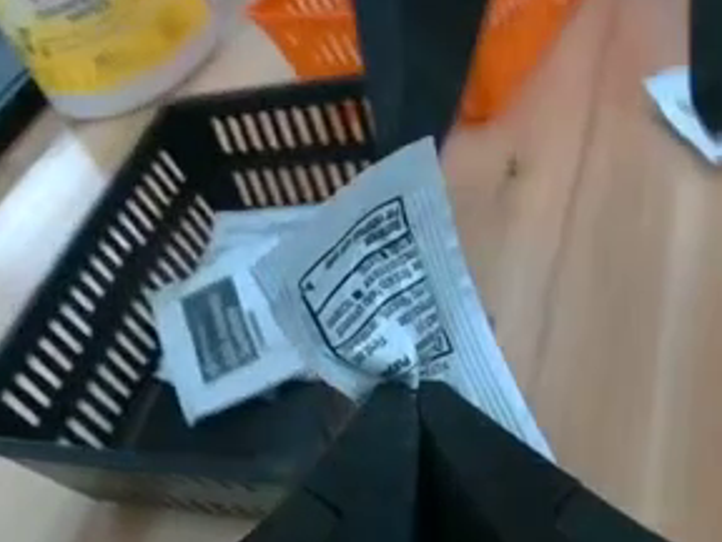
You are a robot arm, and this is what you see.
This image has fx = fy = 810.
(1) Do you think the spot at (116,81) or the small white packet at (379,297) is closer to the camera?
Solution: The small white packet at (379,297)
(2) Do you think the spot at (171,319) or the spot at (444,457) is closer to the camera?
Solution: The spot at (444,457)
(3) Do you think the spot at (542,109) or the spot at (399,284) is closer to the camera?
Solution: The spot at (399,284)
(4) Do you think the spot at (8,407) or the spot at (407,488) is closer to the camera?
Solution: The spot at (407,488)
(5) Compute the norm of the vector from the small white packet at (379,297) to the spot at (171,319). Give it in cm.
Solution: 17.8 cm
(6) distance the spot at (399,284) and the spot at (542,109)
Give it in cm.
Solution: 22.6 cm
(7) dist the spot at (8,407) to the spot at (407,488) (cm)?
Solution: 19.3 cm
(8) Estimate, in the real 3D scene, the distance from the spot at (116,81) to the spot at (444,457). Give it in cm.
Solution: 38.6 cm
